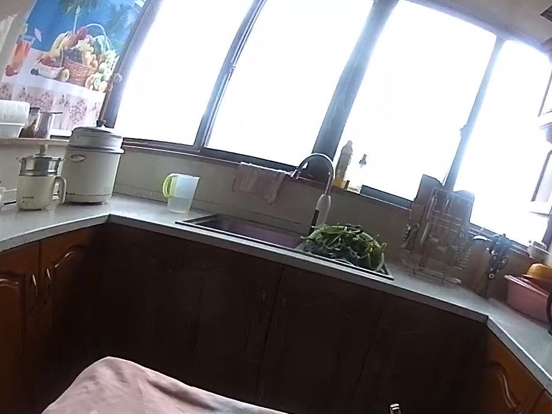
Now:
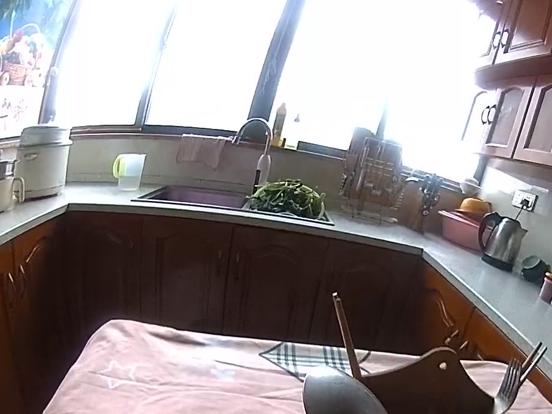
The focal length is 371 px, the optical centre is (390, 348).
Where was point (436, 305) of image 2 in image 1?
[497, 381]
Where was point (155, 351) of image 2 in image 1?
[149, 409]
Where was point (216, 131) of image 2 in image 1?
[277, 164]
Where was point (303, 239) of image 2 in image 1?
[358, 290]
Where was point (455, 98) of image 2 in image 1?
[528, 153]
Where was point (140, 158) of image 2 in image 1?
[193, 180]
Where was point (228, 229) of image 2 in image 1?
[275, 269]
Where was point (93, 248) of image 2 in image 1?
[129, 267]
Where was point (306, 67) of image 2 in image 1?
[375, 107]
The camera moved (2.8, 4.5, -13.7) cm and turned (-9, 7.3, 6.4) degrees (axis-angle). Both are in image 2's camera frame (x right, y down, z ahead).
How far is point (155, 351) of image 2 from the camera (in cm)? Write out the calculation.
Match in image 1: (149, 409)
Lens distortion: too large to triangulate
Depth by eye ≈ 47.5 cm
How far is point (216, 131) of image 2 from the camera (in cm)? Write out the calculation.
Match in image 1: (277, 164)
Lens distortion: too large to triangulate
Depth by eye ≈ 152.7 cm
